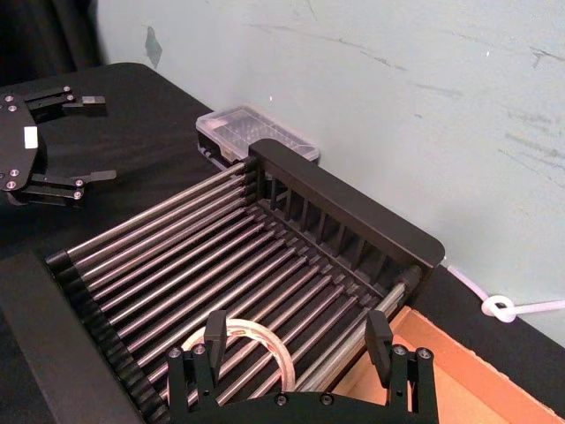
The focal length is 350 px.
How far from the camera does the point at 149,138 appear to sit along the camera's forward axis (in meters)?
0.540

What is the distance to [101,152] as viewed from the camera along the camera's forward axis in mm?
503

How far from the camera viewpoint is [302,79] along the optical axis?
42.3cm

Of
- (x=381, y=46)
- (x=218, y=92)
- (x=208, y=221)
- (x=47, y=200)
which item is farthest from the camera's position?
(x=218, y=92)

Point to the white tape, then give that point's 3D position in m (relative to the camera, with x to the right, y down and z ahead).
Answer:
(243, 339), at (-0.036, 0.106, 0.300)

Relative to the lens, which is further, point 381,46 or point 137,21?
point 137,21

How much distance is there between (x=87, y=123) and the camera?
22.08 inches

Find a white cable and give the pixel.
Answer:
(508, 309)

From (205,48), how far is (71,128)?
0.248 meters

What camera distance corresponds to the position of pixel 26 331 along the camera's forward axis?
20.8 centimetres

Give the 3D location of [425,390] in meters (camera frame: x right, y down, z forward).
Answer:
(0.057, 0.071, 0.141)

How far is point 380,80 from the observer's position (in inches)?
13.44

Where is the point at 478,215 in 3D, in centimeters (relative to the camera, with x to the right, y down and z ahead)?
(18.0, -0.1, 32.2)

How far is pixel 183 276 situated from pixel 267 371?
121mm

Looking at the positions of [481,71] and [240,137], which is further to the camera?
[240,137]

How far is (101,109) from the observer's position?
0.317m

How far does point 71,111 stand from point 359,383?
345 mm

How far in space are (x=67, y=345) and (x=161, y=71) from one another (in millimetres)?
664

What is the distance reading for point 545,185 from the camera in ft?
0.883
